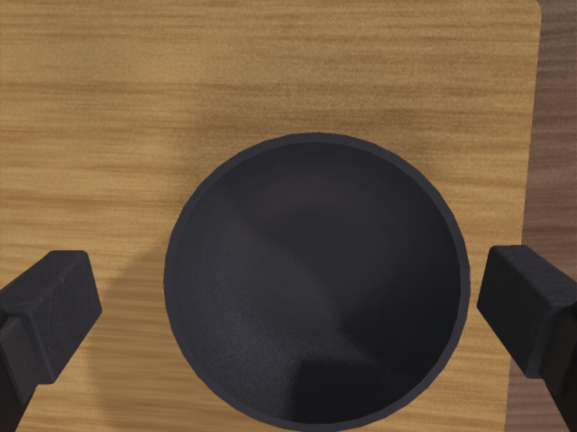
**What's the z-distance of the bowl at 316,282 from the camera? Report lengths in cm. Round it. Use a full sentence.**
The depth at the bowl at 316,282 is 15 cm.

**Find the distance between the point at 248,287 and the camera. Report lengths in cm. Round it. Use a full sentence.**
Measured from the camera, the point at 248,287 is 15 cm away.

**The point at 58,238 is less than 10 cm from camera, true? Answer yes or no.**
No

**The point at 363,20 is how far from the camera? Report lengths in cm. Round it. Use a full sentence.**
The distance from the camera to the point at 363,20 is 15 cm.

